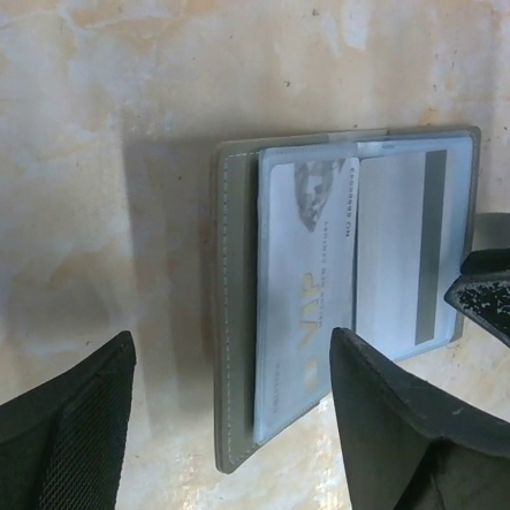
(1) Please say distance from gripper finger tip until the white credit card seen at x=307, y=175.
[a] 0.027m [b] 0.055m [c] 0.110m
Solution: b
